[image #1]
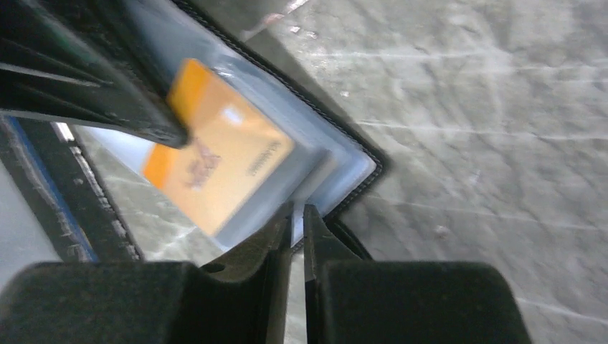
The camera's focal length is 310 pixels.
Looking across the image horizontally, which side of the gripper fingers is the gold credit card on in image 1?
Left
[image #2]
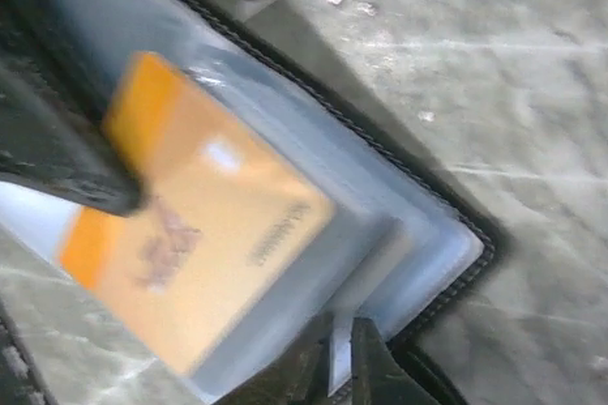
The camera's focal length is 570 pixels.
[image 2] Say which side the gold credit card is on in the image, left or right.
Left
